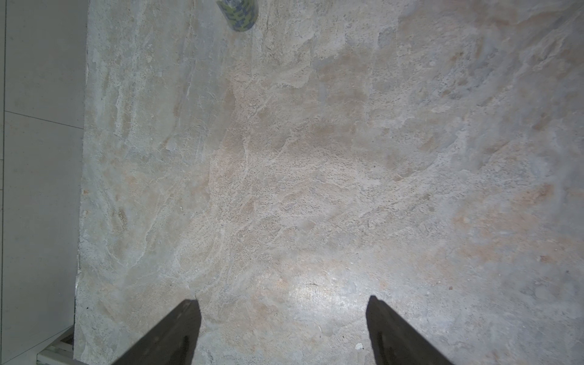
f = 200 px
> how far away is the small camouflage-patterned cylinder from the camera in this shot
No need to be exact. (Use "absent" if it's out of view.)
Approximately 22 centimeters.
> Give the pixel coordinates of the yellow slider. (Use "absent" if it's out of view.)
absent
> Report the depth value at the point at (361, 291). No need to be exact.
Approximately 23 centimeters.
